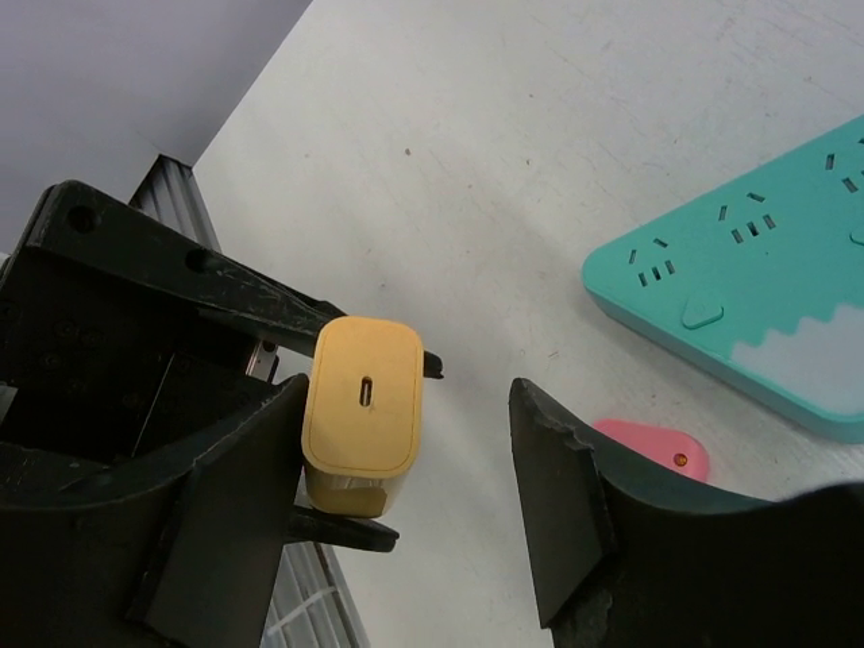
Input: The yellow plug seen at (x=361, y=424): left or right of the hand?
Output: left
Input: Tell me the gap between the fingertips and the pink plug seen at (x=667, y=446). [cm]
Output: 14.9
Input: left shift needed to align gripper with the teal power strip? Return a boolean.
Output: False
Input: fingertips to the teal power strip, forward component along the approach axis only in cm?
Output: 7.1
